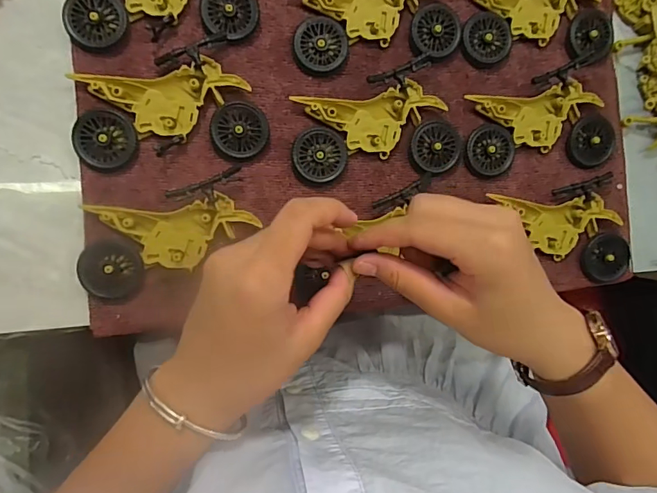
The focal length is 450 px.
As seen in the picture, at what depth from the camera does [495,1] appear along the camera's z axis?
0.321m

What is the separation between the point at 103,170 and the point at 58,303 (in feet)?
0.296

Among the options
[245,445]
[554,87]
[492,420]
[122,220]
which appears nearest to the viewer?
[245,445]

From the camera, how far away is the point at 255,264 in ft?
0.647

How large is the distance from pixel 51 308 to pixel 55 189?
7.6 cm

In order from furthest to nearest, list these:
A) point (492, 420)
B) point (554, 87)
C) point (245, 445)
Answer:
point (492, 420) > point (554, 87) > point (245, 445)

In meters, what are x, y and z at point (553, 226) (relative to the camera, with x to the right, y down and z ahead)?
(0.169, -0.015, 0.327)

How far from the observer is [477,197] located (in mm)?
328

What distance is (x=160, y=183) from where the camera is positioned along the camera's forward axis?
29.9cm

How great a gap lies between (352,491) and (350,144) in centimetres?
21.0

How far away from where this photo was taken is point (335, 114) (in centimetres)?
30.6

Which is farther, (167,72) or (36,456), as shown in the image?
(36,456)

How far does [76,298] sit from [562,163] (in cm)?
35.7

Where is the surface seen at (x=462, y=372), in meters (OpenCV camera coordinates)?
(0.118, 0.110, 0.388)

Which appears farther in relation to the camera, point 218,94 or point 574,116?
point 574,116

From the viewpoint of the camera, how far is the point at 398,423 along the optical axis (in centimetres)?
26.5

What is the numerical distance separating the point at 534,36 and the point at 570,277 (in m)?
0.184

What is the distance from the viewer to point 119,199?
0.295 meters

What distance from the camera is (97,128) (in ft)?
0.936

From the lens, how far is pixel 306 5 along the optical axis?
0.306 m

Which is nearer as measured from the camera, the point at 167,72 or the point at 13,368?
the point at 167,72

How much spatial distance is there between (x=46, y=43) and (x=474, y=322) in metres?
0.314

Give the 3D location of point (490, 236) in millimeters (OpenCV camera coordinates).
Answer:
(75, -5, 205)
